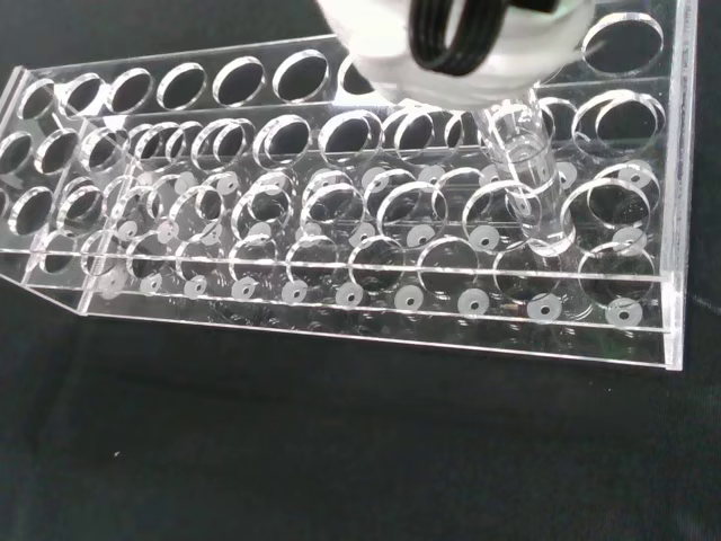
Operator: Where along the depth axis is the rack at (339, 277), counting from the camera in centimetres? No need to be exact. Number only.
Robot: 26
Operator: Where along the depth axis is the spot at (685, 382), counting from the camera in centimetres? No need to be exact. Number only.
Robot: 20
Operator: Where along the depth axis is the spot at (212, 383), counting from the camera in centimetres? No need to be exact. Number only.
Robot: 27
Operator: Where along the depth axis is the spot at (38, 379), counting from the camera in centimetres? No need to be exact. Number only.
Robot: 31
